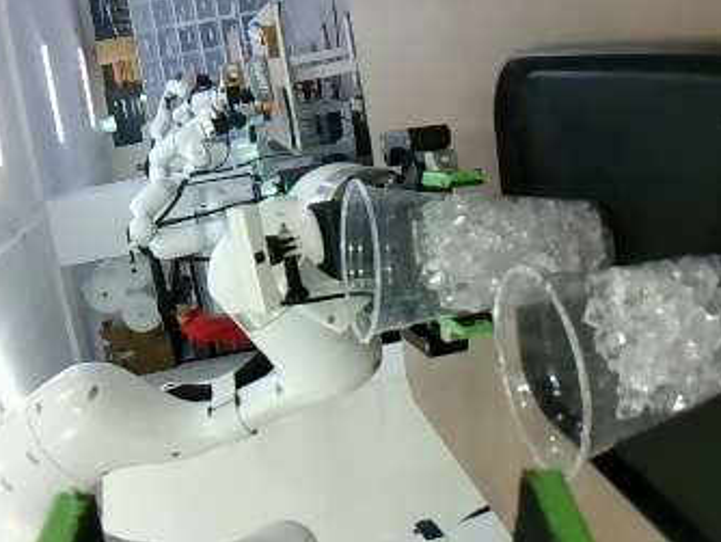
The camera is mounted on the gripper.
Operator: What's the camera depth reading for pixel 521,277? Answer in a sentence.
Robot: Looking through the camera, pixel 521,277 is about 0.33 m away.
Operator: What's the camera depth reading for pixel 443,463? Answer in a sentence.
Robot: Looking through the camera, pixel 443,463 is about 2.04 m away.
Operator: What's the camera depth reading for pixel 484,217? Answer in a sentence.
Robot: Looking through the camera, pixel 484,217 is about 0.43 m away.
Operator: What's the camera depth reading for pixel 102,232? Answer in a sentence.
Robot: Looking through the camera, pixel 102,232 is about 5.45 m away.
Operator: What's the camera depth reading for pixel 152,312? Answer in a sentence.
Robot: Looking through the camera, pixel 152,312 is about 5.45 m away.
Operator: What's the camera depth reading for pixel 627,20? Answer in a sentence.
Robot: Looking through the camera, pixel 627,20 is about 0.38 m away.
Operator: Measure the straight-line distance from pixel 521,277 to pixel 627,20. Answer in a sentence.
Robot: The 3D distance between pixel 521,277 and pixel 627,20 comes to 0.16 m.
